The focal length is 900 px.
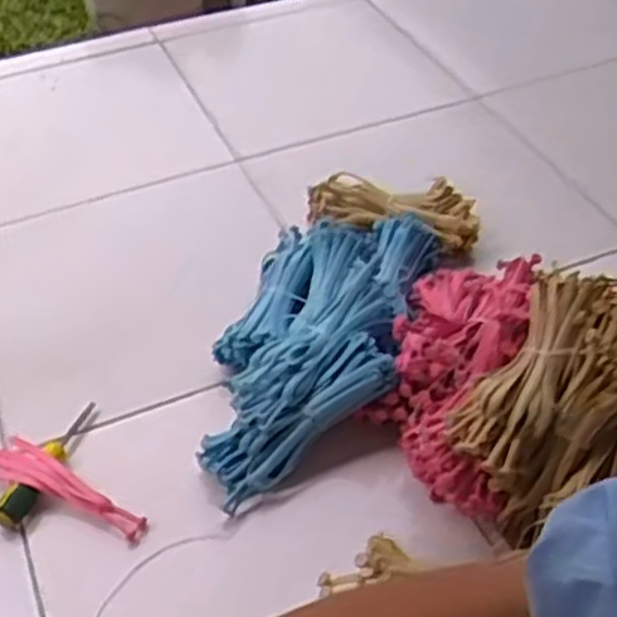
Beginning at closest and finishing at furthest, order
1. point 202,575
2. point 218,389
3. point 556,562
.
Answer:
point 556,562, point 202,575, point 218,389

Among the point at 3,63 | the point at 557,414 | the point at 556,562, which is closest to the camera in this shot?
the point at 556,562

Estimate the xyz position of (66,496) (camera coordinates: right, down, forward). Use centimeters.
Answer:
(-23.1, 17.9, 86.5)

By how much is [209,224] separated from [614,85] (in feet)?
2.081

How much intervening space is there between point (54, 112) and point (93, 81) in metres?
0.106

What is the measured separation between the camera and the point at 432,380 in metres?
0.864

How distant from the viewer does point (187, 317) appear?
4.244ft

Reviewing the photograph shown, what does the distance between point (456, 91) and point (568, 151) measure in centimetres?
35.9

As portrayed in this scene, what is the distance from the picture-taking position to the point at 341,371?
871 mm

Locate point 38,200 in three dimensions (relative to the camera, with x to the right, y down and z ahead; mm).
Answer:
(-488, -194, 1633)

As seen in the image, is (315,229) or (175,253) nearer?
(315,229)

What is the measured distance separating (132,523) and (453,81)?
43.99 inches

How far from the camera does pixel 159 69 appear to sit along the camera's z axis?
141.7 cm

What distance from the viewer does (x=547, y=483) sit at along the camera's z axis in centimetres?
75.8

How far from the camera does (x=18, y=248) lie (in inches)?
47.90

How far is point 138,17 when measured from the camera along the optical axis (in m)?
1.830

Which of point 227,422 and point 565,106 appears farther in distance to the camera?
point 565,106

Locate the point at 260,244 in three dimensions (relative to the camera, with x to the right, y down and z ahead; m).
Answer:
(-0.064, -0.086, 1.214)

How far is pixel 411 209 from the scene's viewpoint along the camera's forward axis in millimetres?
1088

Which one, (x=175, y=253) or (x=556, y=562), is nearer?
(x=556, y=562)

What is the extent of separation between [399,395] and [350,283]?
0.135m

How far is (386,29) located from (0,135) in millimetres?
678

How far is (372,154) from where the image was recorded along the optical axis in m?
1.319
